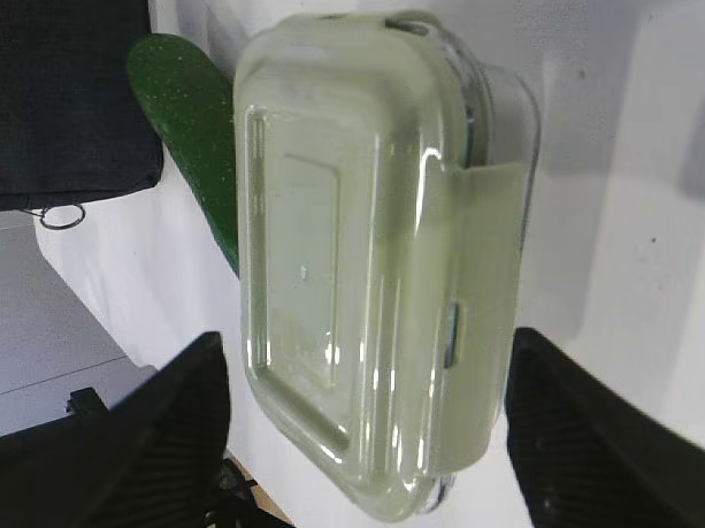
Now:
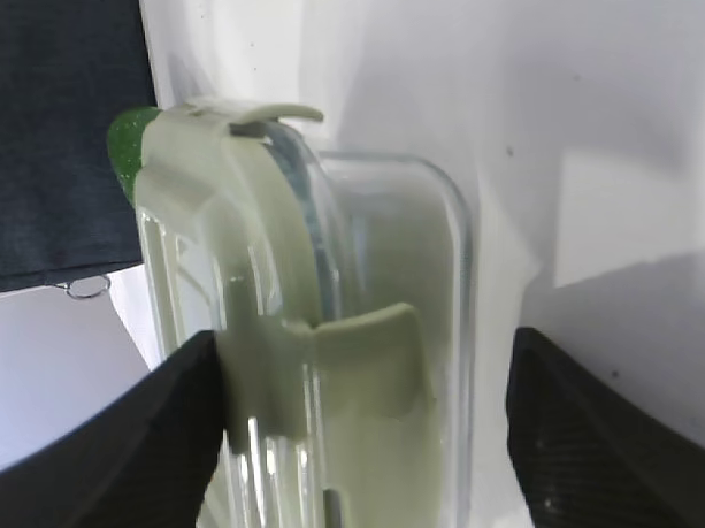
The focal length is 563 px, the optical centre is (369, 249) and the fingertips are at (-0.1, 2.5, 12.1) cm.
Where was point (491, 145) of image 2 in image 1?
[565, 68]
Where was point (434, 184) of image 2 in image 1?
[518, 92]
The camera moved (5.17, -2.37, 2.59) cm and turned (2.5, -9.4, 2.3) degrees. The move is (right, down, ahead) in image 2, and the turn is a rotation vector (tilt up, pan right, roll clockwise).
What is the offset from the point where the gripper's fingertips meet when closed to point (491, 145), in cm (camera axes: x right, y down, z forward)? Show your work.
Match in image 1: (565, 68)
Lens distortion: small
Without the rotation = (565, 68) rotated by (-2.5, 9.4, -2.3) degrees = (665, 73)
Shift in x = 665 - 491 = 174 px
Pixels from centre = 665 - 369 = 296 px
Depth = (focal length * move right - pixels from centre * move ahead) / shift = (563 * 5.17 - 296 * 2.59) / 174 = (2910.71 - 766.64) / 174 = 2144.07 / 174 = 12.3 cm
Right of the camera = (x - centre x) * depth / focal length = (491 - 369) * 12.3 / 563 = 2.7 cm
Down from the camera = (y - centre y) * depth / focal length = (145 - 249) * 12.3 / 563 = -2.3 cm
Offset = (right, down, depth) - fingertips = (2.7, -2.3, 12.3) - (-0.1, 2.5, 12.1) = (2.8, -4.8, 0.2) cm
Would closing now pinch that exact spot? no
